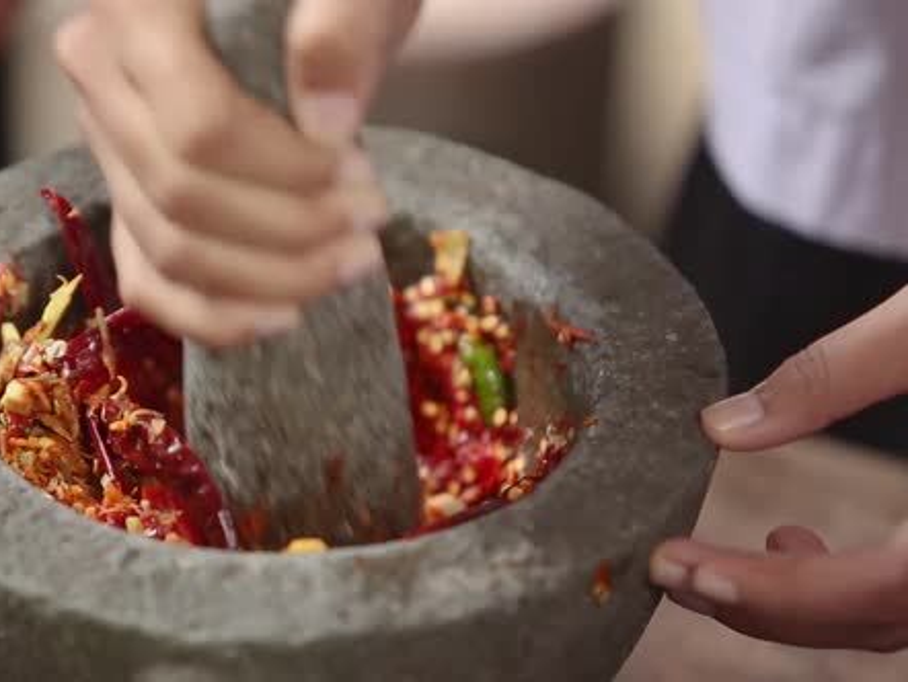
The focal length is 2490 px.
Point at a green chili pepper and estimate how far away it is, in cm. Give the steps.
Pixel: (483, 376)
Opposite edges: (467, 335), (496, 409)
Span in pixels = sqrt((496 - 467)**2 + (409 - 335)**2) = 79 px
Physical span ~ 2.0 cm
Distance = focal length * physical span / span in pixels = 2490 * 2.0 / 79 = 63.0 cm
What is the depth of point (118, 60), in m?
0.516
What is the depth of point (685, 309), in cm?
59.1
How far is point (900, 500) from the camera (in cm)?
74.5
